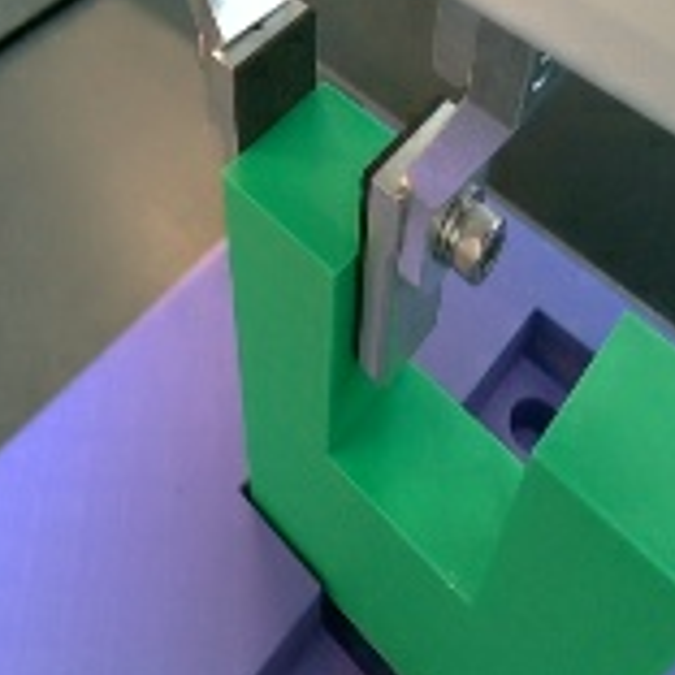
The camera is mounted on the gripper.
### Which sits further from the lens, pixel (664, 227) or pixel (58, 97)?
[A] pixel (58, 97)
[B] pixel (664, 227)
[A]

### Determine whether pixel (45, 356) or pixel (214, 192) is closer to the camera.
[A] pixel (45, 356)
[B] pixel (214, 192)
[A]

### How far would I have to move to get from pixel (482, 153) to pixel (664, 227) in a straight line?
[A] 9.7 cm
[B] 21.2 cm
[B]

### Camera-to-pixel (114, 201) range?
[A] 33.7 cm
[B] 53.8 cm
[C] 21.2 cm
[A]

